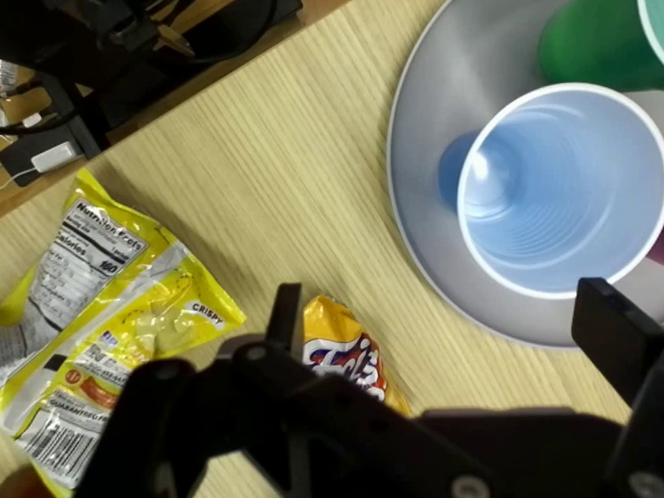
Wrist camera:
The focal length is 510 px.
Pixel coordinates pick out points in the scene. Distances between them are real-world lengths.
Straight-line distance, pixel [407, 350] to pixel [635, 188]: 17.9 cm.
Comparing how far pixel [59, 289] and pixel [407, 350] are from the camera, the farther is pixel [407, 350].
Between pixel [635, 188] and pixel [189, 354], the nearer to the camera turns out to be pixel [635, 188].
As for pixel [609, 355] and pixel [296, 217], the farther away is pixel [296, 217].
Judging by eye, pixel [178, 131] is 31.8 cm from the camera.
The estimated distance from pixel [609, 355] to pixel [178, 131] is 26.9 cm.
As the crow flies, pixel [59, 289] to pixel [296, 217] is 14.5 cm.
